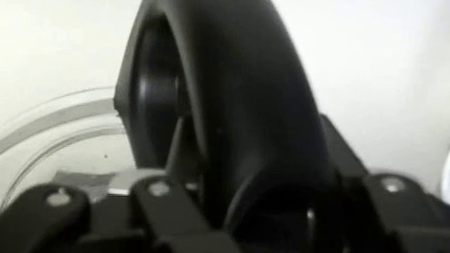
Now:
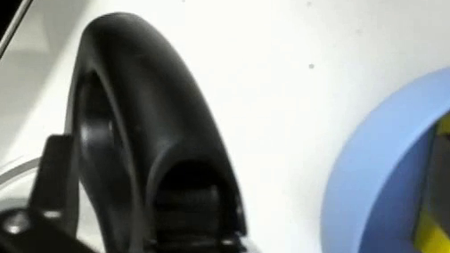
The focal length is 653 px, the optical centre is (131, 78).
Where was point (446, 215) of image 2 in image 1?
on the gripper
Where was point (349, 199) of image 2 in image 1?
out of view
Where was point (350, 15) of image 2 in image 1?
out of view
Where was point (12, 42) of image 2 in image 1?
out of view
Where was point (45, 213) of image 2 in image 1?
on the gripper
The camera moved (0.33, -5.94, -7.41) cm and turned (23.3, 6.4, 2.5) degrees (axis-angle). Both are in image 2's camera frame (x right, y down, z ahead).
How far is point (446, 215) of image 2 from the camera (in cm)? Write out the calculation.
In image 1: it moves with the camera, so can't triangulate
Depth by eye ≈ 15.2 cm
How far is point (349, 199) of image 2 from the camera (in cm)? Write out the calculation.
In image 1: out of view, so can't triangulate
Depth by eye ≈ 28.7 cm
